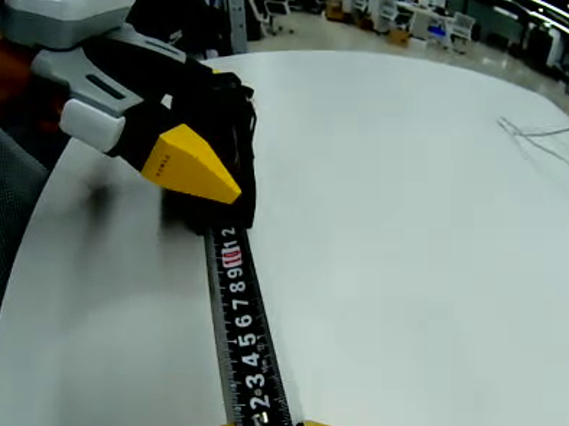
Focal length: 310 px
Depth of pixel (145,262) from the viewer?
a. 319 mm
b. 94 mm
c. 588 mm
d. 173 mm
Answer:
d.
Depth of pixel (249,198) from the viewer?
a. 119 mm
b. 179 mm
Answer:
b.
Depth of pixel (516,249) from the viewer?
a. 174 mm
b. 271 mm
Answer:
a.
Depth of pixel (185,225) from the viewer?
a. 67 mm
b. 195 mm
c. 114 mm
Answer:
b.
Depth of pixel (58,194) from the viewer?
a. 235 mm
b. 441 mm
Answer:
a.
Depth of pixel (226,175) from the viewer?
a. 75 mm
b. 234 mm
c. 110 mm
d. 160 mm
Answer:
d.
